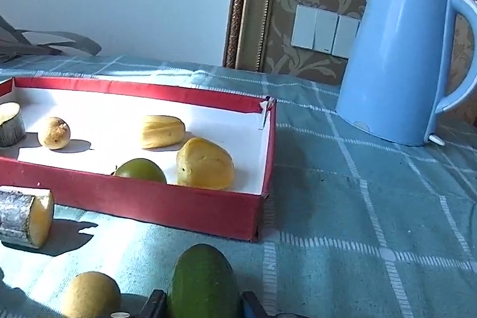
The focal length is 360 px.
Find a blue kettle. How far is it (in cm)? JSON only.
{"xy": [394, 95], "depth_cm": 40.8}
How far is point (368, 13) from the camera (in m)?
0.41
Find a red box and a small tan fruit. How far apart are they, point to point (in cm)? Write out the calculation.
Red box: pixel (218, 212), depth ≈ 21.8 cm
Small tan fruit: pixel (159, 130), depth ≈ 30.8 cm
Gap in the image plane ≈ 8.6 cm
Depth gap = 30.8 − 21.8 = 9.0 cm
Straight-line distance = √(gap in the image plane² + depth gap²) = √(8.6² + 9.0²) = 12.4 cm
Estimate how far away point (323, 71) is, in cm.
69.1
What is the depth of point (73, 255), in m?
0.20
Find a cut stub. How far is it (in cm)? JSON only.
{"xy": [18, 214], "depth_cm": 18.5}
